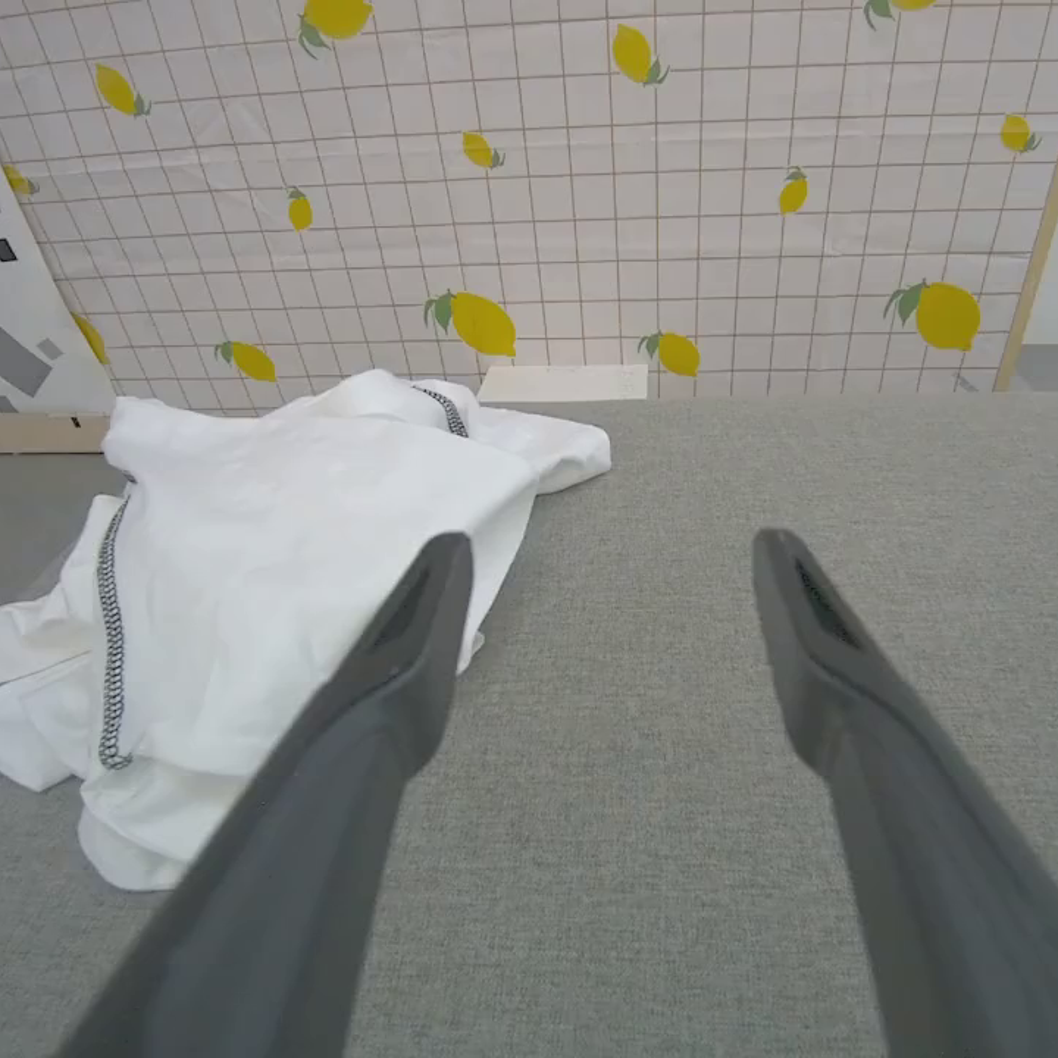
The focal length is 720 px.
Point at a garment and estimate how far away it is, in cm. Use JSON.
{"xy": [262, 588], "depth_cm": 22.1}
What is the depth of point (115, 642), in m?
0.23
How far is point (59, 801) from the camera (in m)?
0.25
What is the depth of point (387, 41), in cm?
75.6
